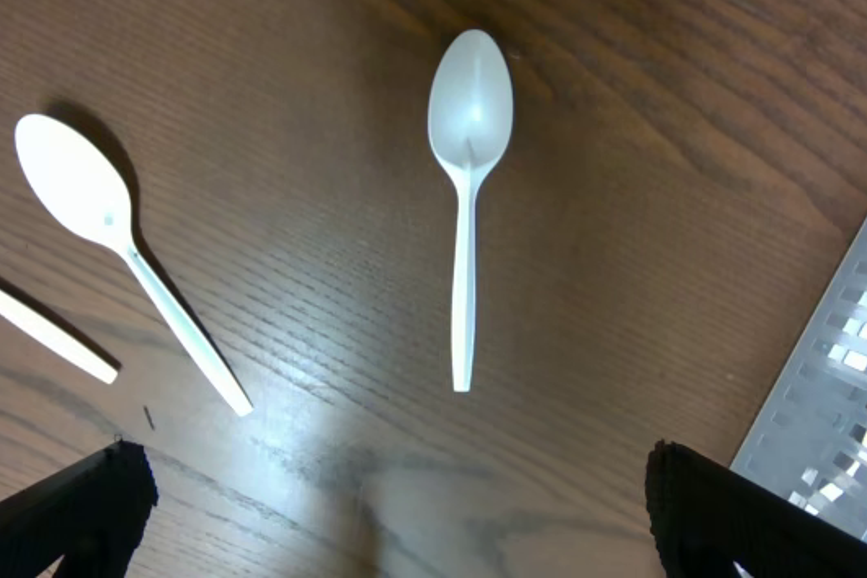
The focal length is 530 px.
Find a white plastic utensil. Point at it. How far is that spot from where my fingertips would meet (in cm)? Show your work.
Where the fingertips would meet: at (386, 472), depth: about 9.5 cm
White plastic utensil: at (471, 102), depth: about 23.4 cm
Ahead = object depth - fingertip depth = 23.4 - 9.5 = 13.9 cm
Right of the fingertips: about 3.6 cm
Down from the fingertips: about -11.4 cm
Distance = sqrt(ahead^2 + right^2 + down^2) = sqrt(13.9^2 + 3.6^2 + (-11.4)^2) = 18.3 cm
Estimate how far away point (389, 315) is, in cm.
26.5
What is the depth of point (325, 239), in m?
0.257
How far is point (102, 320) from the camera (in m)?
0.265
